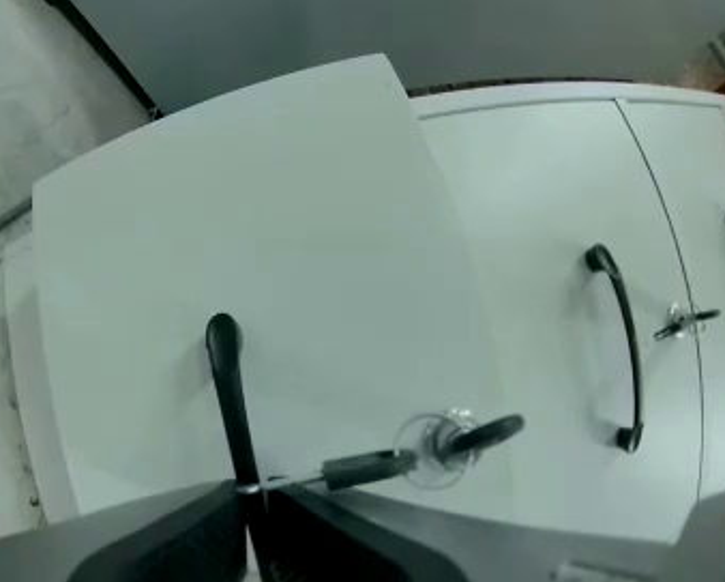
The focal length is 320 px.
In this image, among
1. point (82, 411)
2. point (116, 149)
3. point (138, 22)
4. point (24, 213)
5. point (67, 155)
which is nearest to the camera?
point (82, 411)

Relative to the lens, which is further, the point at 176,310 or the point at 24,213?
the point at 24,213

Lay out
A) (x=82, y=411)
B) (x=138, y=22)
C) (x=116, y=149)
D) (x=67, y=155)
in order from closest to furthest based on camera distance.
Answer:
(x=82, y=411), (x=116, y=149), (x=67, y=155), (x=138, y=22)

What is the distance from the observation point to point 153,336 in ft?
0.31

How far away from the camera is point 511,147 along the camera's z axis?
7.21 inches

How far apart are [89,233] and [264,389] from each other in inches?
3.75

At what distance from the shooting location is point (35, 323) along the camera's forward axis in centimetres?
13.0

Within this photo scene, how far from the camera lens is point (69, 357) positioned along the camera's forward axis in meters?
0.09

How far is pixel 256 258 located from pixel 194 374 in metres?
0.05

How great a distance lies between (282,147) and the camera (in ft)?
0.41

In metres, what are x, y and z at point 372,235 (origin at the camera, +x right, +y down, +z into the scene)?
(0.004, -0.021, 0.129)

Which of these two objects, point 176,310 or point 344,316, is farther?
point 344,316

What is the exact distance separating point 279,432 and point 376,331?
0.173ft

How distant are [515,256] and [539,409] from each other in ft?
0.25

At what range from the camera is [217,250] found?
0.380 feet

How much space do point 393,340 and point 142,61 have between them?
54.0 centimetres

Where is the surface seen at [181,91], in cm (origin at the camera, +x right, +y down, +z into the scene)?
(-28.3, -35.6, 45.3)

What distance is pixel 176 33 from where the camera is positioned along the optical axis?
346 millimetres

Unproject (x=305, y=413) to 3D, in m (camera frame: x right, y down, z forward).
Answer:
(-0.019, 0.046, 0.116)

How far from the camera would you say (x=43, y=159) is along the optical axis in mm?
190

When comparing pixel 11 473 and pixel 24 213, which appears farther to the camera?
pixel 24 213

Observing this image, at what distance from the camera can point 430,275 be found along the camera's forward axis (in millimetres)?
132

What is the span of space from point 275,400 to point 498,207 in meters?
0.15
